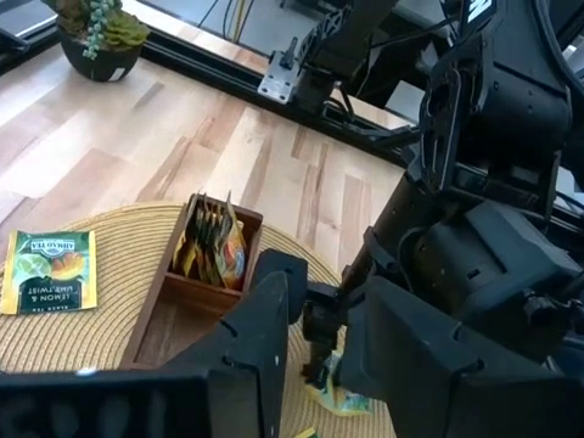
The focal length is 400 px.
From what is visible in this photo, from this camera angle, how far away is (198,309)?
1.125ft

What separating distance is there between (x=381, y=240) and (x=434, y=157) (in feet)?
0.237

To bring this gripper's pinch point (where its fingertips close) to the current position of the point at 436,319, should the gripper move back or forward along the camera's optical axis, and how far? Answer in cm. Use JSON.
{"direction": "back", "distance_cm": 3.2}

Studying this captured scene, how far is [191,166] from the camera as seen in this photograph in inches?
18.96

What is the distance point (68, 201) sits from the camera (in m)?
0.385

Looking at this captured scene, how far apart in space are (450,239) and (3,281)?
1.073ft

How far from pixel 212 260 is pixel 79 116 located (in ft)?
0.950

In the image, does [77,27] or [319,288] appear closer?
[319,288]

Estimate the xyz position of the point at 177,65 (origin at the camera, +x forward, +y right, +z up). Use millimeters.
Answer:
(612, -178, 238)

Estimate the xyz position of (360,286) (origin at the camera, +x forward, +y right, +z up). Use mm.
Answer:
(283, 49, -49)

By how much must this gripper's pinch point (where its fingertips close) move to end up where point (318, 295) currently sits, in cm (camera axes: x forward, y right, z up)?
(19.9, 0.9, -3.9)

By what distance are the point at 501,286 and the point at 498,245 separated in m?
0.023

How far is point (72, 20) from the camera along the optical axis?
47.1cm

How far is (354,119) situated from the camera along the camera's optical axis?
67.9cm

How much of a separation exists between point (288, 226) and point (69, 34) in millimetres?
354

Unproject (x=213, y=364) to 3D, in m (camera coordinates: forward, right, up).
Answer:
(0.060, -0.012, -0.022)

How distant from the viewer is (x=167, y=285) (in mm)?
319

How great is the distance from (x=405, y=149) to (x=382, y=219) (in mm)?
417

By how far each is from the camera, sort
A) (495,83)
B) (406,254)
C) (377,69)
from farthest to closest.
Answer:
(377,69)
(406,254)
(495,83)

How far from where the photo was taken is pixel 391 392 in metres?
0.085

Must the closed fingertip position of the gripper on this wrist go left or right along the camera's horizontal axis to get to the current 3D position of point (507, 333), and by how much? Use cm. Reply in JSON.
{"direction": "right", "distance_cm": 8.8}

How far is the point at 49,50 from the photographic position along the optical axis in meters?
0.533

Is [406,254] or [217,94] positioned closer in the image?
[406,254]

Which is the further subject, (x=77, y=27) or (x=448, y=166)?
(x=77, y=27)

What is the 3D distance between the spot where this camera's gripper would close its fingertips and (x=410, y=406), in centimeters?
3.9

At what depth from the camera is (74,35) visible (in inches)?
18.82

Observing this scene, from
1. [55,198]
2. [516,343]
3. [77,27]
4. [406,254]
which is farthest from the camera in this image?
[77,27]
